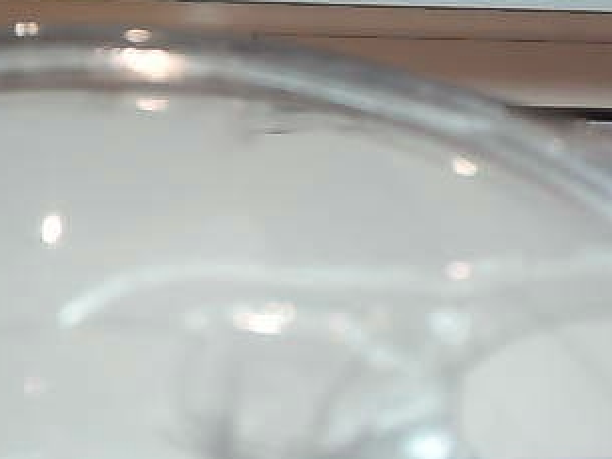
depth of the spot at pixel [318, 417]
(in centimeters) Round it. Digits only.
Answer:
27
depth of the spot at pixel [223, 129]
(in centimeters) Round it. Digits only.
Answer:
39
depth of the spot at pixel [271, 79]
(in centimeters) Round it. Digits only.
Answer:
43
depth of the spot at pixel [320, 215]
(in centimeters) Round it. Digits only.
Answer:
35
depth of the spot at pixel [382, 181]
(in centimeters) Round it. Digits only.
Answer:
37
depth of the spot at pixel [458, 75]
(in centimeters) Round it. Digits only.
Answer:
46
